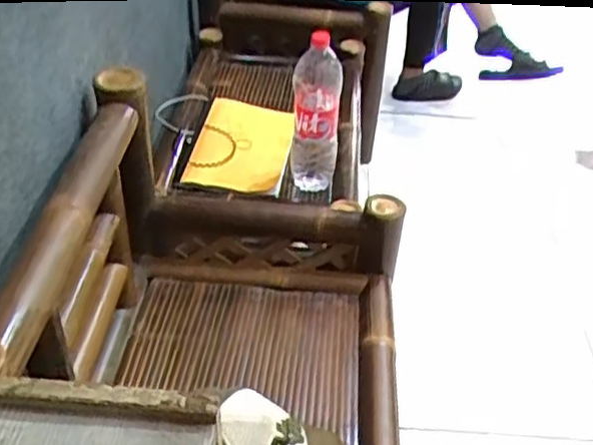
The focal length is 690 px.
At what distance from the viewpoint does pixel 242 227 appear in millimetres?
1270

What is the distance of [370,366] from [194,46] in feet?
3.80

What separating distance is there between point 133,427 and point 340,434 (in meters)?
0.71

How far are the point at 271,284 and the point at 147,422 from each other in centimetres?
93.2

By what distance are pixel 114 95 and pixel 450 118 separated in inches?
78.24

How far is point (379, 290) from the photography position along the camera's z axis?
1193 mm

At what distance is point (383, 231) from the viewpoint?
1.22 m

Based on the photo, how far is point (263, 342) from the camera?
1.17 m

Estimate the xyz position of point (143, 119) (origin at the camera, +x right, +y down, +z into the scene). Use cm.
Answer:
(-24.8, -16.7, 112.9)

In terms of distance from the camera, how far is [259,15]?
6.780ft

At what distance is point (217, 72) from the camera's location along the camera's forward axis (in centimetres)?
192.2

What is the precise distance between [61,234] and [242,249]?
0.54 m

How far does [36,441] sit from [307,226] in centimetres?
93.3

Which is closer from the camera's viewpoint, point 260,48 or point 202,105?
point 202,105

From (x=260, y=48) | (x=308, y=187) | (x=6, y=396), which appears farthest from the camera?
(x=260, y=48)

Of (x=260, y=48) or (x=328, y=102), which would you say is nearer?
(x=328, y=102)

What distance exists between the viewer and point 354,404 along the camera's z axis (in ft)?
3.45

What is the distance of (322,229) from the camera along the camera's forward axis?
1.25m

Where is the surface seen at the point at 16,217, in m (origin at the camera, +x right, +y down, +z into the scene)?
(-0.356, -0.006, 0.888)

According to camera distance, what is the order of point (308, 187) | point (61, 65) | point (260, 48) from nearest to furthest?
point (61, 65)
point (308, 187)
point (260, 48)

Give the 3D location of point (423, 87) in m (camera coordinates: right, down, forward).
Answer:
(0.435, -0.462, 2.358)

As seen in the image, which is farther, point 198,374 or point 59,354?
point 198,374

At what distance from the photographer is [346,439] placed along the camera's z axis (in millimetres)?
987
